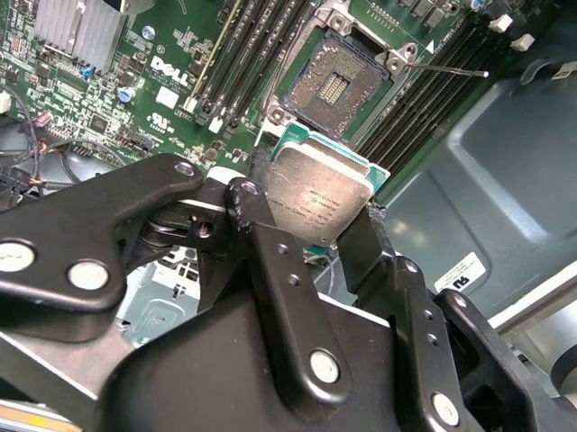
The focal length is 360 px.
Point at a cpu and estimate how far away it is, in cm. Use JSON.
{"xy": [315, 194], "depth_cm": 14.6}
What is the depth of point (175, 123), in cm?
26.2
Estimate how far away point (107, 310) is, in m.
0.059
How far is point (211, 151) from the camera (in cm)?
27.5
